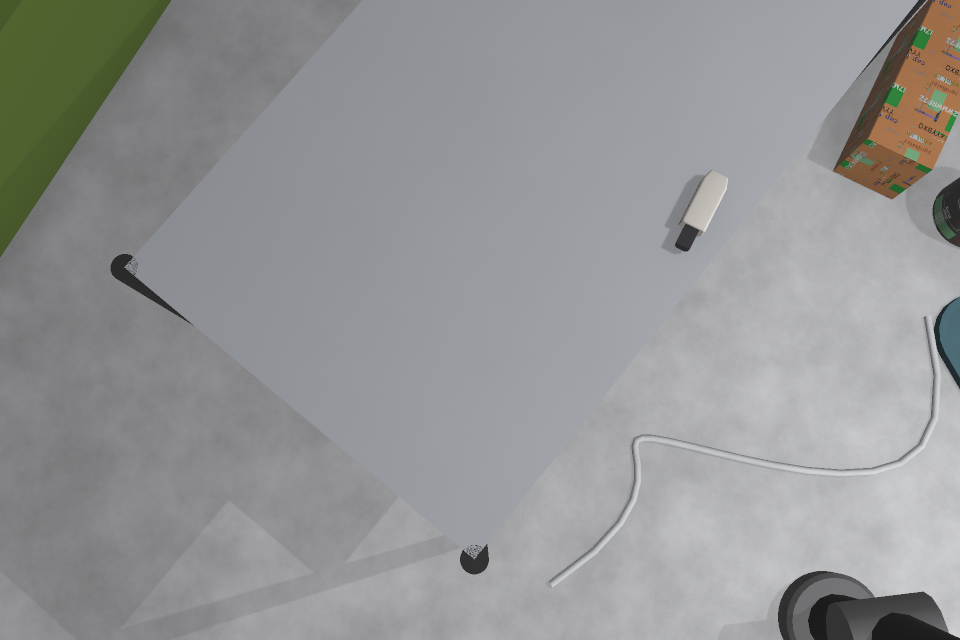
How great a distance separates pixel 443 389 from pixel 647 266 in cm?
12.8

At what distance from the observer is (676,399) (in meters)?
0.96

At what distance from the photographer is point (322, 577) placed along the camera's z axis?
3.075ft

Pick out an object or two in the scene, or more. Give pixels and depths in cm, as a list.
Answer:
- box (908,105): 91.5 cm

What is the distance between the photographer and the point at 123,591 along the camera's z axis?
93.6 cm

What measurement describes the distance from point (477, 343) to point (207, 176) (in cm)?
17.4

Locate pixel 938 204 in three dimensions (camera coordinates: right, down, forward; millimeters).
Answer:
(434, -109, 976)

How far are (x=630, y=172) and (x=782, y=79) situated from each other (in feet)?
0.33

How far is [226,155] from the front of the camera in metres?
0.57

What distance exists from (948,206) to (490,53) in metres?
0.57

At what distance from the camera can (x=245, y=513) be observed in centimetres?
94.7

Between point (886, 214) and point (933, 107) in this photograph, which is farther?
point (886, 214)

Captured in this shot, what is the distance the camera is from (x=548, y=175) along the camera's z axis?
564 mm

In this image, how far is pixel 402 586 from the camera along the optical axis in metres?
0.94

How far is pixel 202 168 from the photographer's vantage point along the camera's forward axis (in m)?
1.00

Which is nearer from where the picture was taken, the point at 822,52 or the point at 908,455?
the point at 822,52

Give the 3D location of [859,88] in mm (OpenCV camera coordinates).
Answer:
(374, -228, 1017)

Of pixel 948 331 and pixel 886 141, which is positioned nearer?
pixel 886 141
